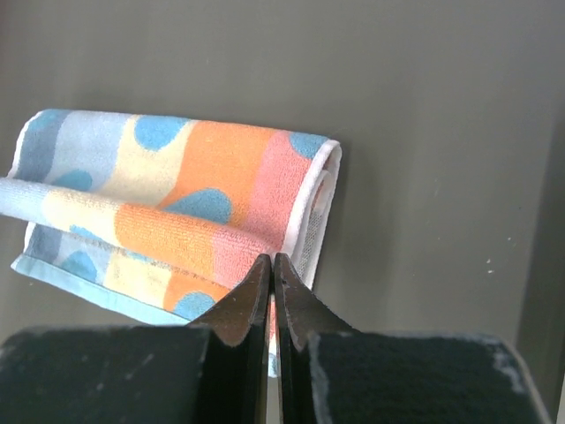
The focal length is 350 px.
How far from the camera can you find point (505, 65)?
18.2cm

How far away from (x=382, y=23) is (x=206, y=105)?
13.1 centimetres

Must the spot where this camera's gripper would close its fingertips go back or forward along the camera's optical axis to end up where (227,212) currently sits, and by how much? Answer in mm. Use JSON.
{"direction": "forward", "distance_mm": 43}

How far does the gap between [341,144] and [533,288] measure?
0.414 feet

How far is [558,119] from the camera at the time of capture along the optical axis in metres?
0.171

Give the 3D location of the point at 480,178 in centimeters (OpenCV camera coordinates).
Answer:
(10.5, -1.9, 18.1)

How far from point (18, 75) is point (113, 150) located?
20.6 cm

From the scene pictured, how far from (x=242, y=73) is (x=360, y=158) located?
10.8 cm

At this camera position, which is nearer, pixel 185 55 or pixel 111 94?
pixel 185 55

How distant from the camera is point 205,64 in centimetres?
25.9

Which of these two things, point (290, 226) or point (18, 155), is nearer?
point (290, 226)

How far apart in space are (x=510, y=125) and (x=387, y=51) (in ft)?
0.267

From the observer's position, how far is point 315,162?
0.180 m

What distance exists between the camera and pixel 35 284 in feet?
1.015

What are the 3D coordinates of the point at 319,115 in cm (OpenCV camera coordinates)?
(2.3, -6.3, 22.0)

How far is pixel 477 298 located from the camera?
0.177m

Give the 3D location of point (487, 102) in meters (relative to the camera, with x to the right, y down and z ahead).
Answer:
(0.110, -0.060, 0.183)

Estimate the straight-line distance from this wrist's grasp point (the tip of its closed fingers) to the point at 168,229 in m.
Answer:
0.059

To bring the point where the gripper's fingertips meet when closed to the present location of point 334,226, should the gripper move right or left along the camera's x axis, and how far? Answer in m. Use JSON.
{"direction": "right", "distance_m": 0.035}

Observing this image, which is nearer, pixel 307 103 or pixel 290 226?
pixel 290 226

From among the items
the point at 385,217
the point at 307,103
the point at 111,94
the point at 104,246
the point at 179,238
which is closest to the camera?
the point at 179,238

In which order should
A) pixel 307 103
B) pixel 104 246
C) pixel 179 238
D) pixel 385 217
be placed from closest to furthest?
pixel 179 238 < pixel 385 217 < pixel 307 103 < pixel 104 246

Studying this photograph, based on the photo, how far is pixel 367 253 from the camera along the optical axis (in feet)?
0.657

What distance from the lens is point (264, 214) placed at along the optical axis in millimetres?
182

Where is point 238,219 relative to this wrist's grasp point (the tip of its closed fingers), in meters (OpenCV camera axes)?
(-0.020, -0.018, 0.038)

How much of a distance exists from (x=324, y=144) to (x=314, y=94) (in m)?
0.054

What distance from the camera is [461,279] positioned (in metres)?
0.180
